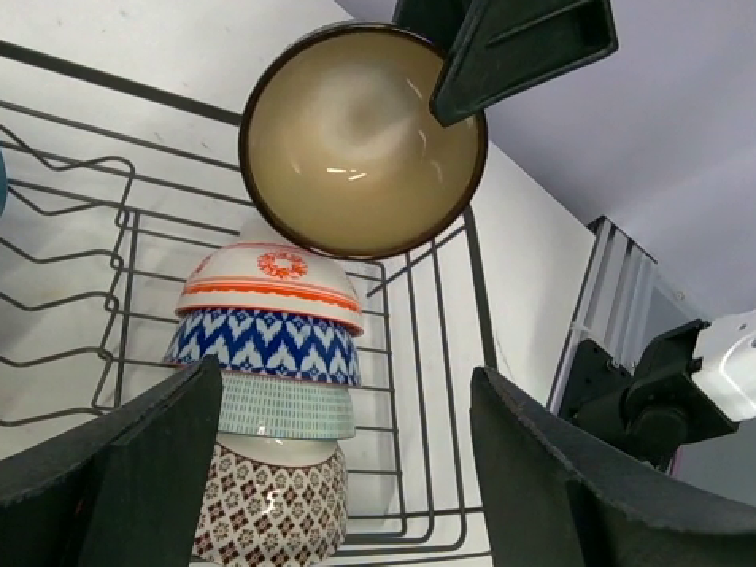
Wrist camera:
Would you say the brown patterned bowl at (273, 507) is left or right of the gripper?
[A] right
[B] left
B
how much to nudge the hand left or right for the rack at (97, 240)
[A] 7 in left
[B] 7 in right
A
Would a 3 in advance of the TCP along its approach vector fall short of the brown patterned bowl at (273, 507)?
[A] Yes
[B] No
B
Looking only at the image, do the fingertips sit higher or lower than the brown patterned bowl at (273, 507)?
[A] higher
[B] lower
A
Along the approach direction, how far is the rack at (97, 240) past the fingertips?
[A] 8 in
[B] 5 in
A
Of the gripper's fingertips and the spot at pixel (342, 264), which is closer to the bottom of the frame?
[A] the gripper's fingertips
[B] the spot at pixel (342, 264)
A
